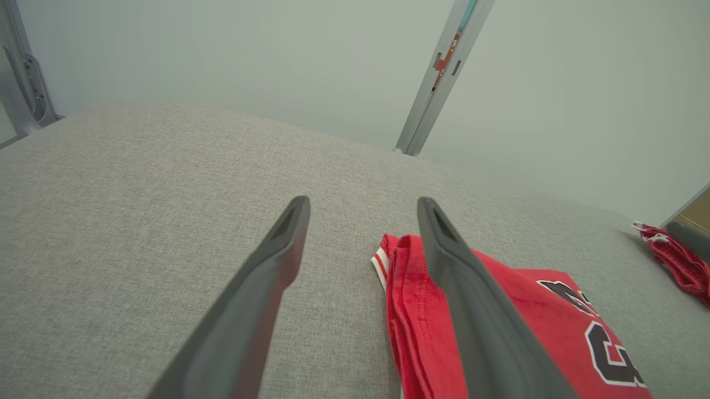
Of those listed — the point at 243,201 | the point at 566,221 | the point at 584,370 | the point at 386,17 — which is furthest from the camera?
the point at 386,17

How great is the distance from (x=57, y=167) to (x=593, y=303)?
0.555 m

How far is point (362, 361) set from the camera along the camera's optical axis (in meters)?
0.179

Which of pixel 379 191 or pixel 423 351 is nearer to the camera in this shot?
pixel 423 351

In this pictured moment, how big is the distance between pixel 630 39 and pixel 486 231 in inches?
27.09

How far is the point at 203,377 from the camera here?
2.03 inches

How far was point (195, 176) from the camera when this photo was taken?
0.268m

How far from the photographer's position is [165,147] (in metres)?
0.293

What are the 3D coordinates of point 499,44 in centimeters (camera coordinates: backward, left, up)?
(-61.2, -33.6, 33.8)

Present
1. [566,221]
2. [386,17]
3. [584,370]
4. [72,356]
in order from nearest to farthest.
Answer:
[72,356] → [584,370] → [566,221] → [386,17]

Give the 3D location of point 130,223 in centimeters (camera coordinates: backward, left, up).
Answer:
(-21.0, 17.9, -2.6)

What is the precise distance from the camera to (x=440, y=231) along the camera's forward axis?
0.274 feet

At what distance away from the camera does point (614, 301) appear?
0.292m

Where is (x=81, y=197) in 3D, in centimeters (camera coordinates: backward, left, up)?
(-21.7, 23.1, -0.6)

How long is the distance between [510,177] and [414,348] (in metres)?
0.796

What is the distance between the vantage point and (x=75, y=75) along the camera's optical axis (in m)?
0.662

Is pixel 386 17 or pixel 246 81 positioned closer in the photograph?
pixel 386 17

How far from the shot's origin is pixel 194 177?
26.7 cm

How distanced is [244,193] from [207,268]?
0.088 metres

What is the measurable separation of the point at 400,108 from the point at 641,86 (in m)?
0.623

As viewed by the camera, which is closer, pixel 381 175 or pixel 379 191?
pixel 379 191

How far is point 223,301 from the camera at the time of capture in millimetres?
64

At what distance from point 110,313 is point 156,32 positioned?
2.309 ft
